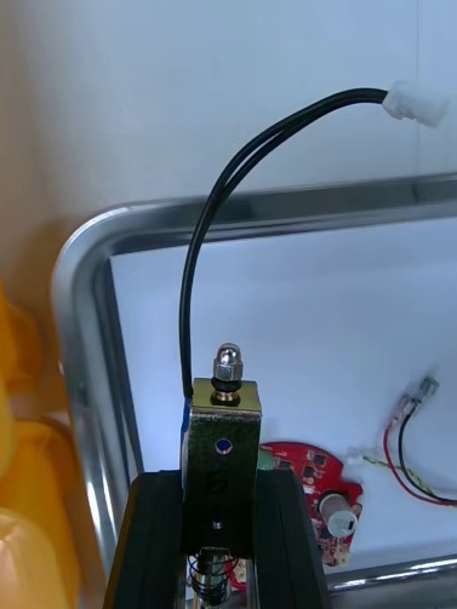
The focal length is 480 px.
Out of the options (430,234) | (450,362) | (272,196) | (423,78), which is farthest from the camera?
(450,362)

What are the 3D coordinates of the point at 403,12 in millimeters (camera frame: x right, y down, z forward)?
(77, -128, 198)

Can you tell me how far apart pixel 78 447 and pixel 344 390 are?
5.36 inches

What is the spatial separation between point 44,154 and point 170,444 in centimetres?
15.7

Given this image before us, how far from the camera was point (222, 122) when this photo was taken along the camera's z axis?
205 mm

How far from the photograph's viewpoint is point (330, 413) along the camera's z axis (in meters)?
0.26

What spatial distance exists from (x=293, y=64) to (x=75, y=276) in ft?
0.43

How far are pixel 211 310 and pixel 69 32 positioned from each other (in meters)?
0.14

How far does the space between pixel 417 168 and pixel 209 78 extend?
0.11 metres

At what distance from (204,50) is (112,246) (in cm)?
9.3

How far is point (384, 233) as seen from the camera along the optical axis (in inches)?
9.09

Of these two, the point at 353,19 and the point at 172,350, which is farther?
the point at 172,350

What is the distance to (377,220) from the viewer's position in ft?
0.74

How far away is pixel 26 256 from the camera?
214 millimetres

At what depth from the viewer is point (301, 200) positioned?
18.9cm

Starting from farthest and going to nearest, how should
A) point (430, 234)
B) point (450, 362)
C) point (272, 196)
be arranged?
point (450, 362) → point (430, 234) → point (272, 196)

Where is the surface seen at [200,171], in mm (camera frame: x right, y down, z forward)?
(-13, -60, 211)

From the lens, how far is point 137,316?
22.8 cm

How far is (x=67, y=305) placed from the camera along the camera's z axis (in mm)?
196

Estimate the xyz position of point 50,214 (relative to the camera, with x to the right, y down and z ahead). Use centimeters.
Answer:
(-8.0, -4.0, 20.9)

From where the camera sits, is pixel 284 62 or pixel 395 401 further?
pixel 395 401

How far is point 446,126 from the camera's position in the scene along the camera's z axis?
219 mm

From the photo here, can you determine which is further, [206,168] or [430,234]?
[430,234]
